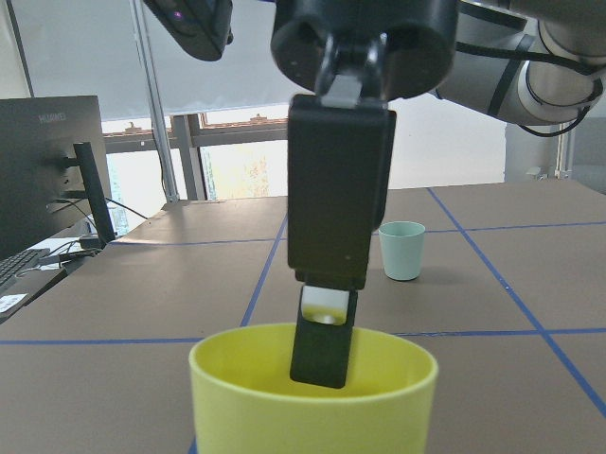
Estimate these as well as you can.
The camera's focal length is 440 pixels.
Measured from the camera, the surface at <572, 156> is 126.6 centimeters away.
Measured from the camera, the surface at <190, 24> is 21.0 centimeters away.
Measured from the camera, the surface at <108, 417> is 48.0 centimeters away.
